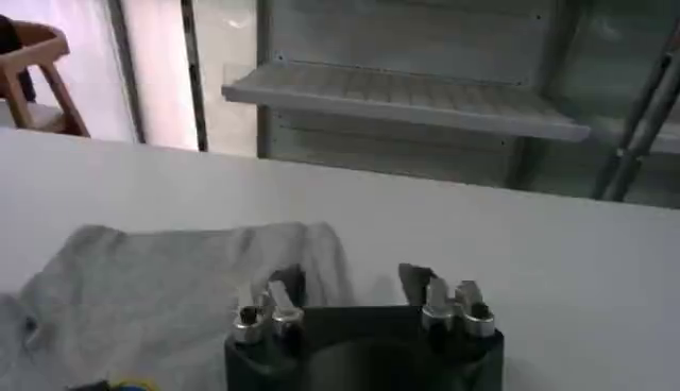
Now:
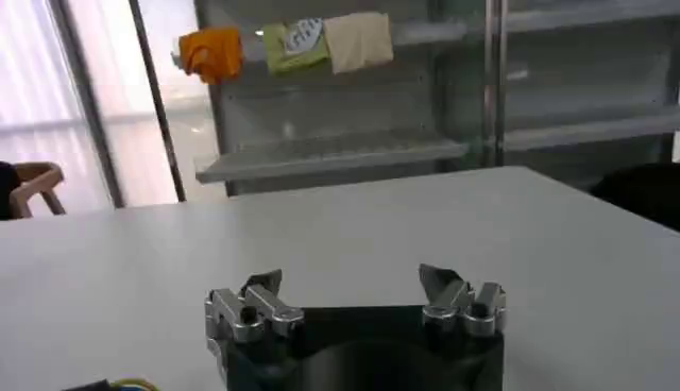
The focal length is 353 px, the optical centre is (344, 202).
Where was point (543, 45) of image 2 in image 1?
out of view
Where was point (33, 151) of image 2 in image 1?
[39, 8]
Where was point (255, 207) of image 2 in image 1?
[304, 204]
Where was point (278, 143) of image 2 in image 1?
[332, 66]
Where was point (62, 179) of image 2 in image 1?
[66, 52]
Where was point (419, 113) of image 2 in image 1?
[520, 65]
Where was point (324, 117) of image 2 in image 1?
[397, 44]
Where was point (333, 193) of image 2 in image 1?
[444, 205]
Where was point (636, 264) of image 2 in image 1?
out of view
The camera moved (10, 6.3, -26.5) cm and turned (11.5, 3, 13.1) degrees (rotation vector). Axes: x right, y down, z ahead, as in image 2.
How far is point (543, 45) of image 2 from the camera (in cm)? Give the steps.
In image 1: out of view, so can't triangulate
Depth by eye ~ 139.0 cm
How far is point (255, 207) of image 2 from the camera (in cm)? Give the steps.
In image 1: (304, 204)
Lens distortion: small
With the camera's turn undone = (304, 204) rotated by (-11.5, -3, -13.1) degrees = (294, 287)
Parallax in y = 287 - 207 = 80 px
Pixels from centre = 287 - 202 = 85 px
Depth = (focal length * move down - pixels from centre * move ahead) / parallax = (353 * 6.3 - 85 * (-26.5)) / 80 = (2223.9 - (-2252.5)) / 80 = 4476.4 / 80 = 56.0 cm
